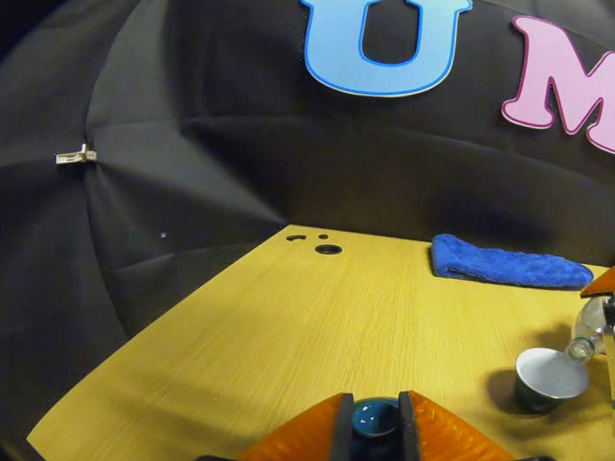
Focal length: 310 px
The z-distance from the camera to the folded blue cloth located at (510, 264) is 50 centimetres.
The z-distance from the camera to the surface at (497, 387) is 21 centimetres.
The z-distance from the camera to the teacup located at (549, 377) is 17 centimetres.
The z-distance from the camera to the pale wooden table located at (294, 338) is 32 centimetres.
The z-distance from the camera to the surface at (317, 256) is 57 centimetres.
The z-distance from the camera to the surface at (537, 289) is 42 centimetres.
